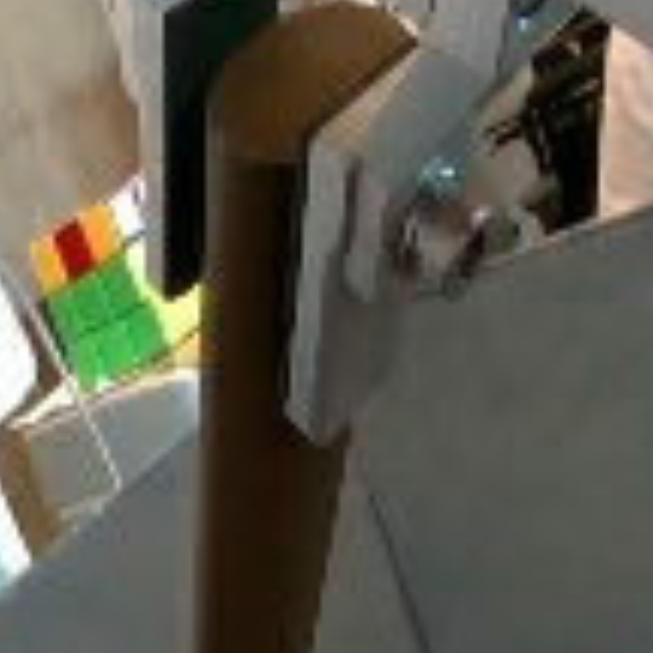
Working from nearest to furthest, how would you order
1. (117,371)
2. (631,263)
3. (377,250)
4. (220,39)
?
(377,250), (220,39), (631,263), (117,371)

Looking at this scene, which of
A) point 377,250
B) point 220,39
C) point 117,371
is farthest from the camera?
point 117,371

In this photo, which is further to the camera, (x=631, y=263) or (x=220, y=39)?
(x=631, y=263)

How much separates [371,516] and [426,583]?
5.7 centimetres

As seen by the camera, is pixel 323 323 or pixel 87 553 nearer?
pixel 323 323

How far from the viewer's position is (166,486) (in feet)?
1.870

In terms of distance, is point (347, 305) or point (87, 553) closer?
point (347, 305)

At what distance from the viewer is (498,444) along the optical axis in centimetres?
54.2

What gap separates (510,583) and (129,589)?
0.679ft

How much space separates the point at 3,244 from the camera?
2.861 metres

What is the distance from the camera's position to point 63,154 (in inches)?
124.73

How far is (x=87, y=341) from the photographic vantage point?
135.8 centimetres

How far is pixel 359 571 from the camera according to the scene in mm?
562

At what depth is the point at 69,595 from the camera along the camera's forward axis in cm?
50.5

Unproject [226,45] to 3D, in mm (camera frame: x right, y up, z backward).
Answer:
(-14, 28, -133)

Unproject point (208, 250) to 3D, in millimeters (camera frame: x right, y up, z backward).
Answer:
(-16, 8, -132)

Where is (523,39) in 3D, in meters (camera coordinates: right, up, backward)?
(0.020, 0.022, -0.105)

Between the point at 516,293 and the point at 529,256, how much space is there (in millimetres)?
17

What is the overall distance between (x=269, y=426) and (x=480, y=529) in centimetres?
40.5

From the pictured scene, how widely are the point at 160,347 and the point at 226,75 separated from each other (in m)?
1.202

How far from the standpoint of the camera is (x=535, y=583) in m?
0.494

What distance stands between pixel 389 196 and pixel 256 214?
0.023 metres

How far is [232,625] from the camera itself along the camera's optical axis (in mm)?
174
